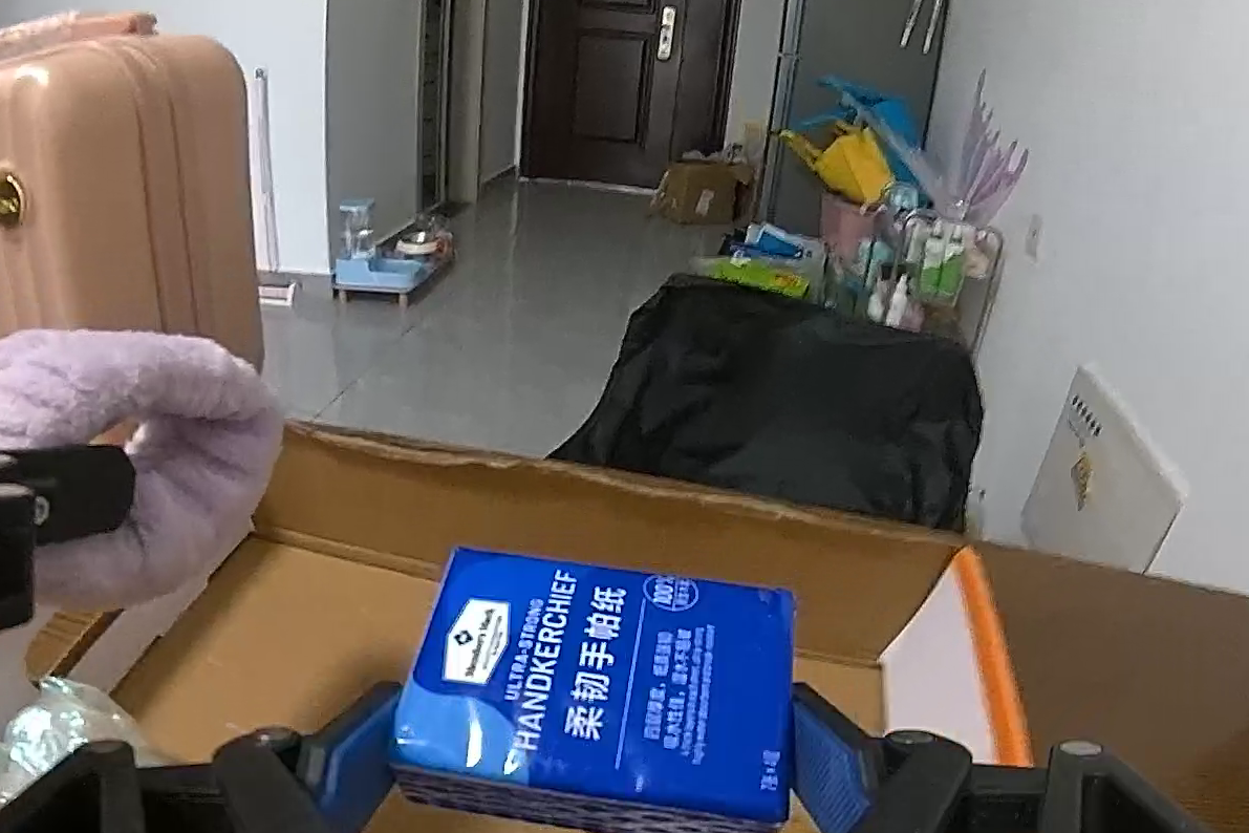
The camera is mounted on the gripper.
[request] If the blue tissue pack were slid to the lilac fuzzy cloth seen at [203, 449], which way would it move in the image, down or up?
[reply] up
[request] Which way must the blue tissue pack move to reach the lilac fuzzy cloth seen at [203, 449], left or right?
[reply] left
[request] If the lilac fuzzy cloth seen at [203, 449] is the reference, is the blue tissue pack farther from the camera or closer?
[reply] closer
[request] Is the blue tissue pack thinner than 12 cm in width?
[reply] Yep
